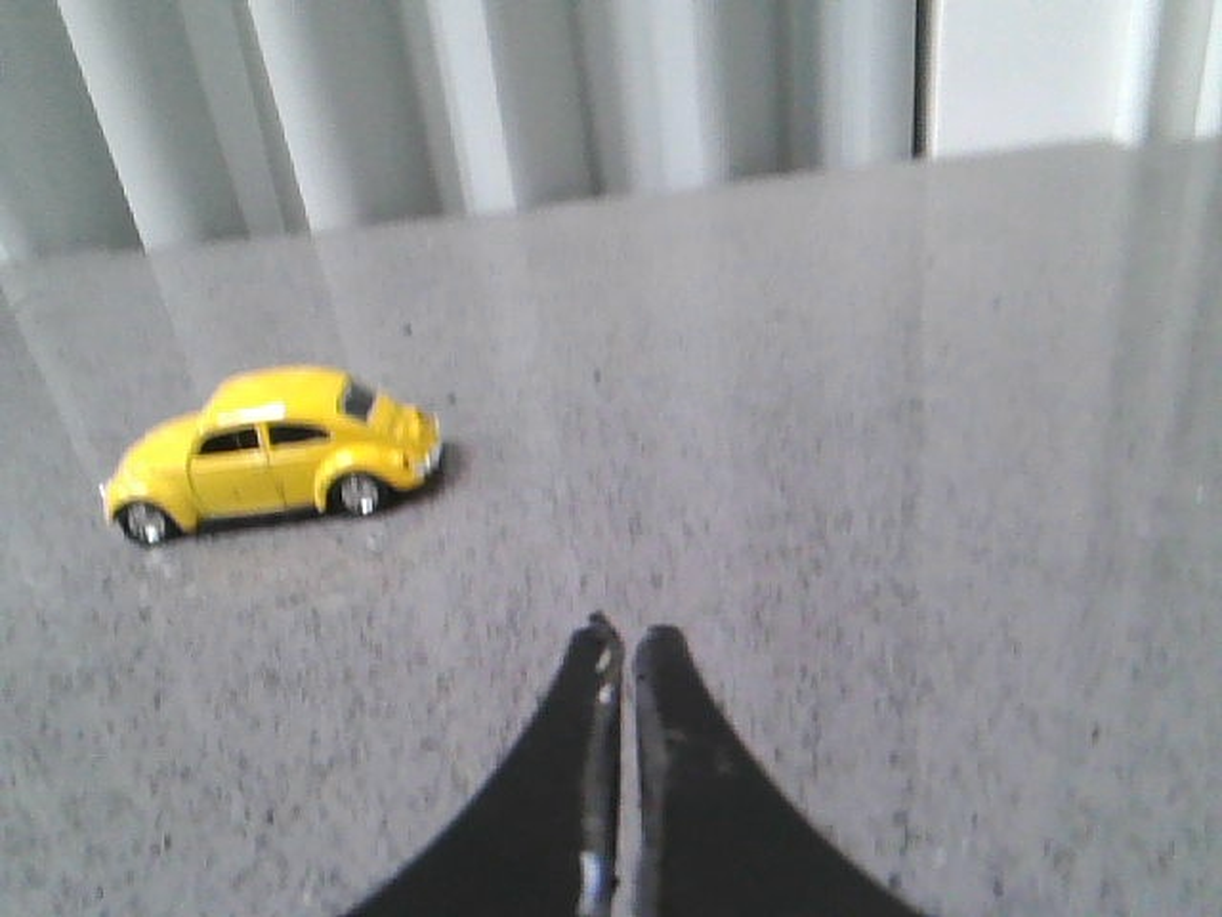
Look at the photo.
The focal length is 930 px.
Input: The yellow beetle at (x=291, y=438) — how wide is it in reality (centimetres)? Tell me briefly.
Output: Around 4.9 centimeters across.
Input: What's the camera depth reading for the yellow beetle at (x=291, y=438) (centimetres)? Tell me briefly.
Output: Approximately 30.0 centimeters.
